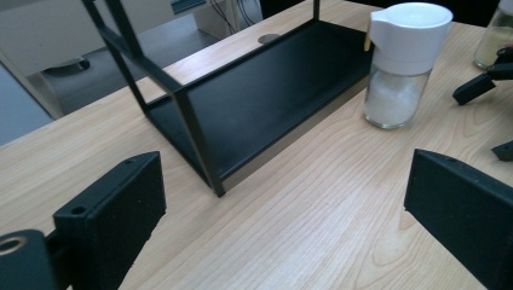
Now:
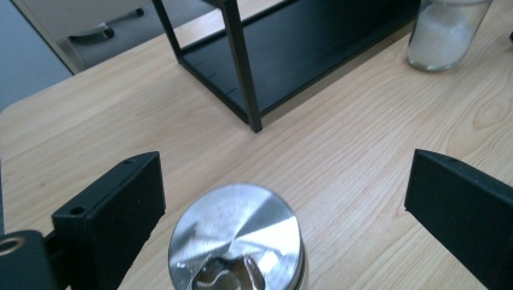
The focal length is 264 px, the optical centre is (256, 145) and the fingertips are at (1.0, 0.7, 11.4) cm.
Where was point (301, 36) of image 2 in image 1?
[265, 91]
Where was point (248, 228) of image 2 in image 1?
out of view
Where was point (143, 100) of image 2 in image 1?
[107, 160]
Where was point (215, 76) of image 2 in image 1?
[180, 135]
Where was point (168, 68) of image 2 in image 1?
[135, 122]
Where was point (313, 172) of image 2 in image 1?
[275, 241]
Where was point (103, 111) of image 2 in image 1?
[64, 173]
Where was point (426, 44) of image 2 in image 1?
[379, 105]
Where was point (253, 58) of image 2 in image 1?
[217, 116]
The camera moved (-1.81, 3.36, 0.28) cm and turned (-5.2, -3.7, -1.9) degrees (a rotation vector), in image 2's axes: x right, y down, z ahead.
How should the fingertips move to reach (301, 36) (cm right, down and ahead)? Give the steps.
Same point in image 1: (265, 91)
Lens distortion: small
Corrected for the turn = (265, 91) rotated by (5.2, 3.7, 1.9) degrees = (285, 66)
Disparity in y = 66 - 36 = 30 px
Pixels from centre = 66 - 145 = -79 px
Depth = (focal length * move down - pixels from centre * move ahead) / disparity = (264 * 3.36 - (-79) * 0.28) / 30 = (887.04 - (-22.12)) / 30 = 909.16 / 30 = 30.3 cm
Right of the camera = (x - centre x) * depth / focal length = (301 - 256) * 30.3 / 264 = 5.2 cm
Down from the camera = (y - centre y) * depth / focal length = (36 - 145) * 30.3 / 264 = -12.5 cm
Offset = (right, down, depth) - fingertips = (5.2, -12.5, 30.3) - (1.0, 0.7, 11.4) = (4.2, -13.2, 18.9) cm
Between the fingers? no
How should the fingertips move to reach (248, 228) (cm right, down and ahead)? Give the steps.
Same point in image 1: out of view, so can't triangulate
Depth ~ 13.3 cm
Right of the camera = (x - centre x) * depth / focal length = (248 - 256) * 13.3 / 264 = -0.4 cm
Down from the camera = (y - centre y) * depth / focal length = (228 - 145) * 13.3 / 264 = 4.2 cm
Offset = (right, down, depth) - fingertips = (-0.4, 4.2, 13.3) - (1.0, 0.7, 11.4) = (-1.4, 3.5, 1.9) cm
Between the fingers? no
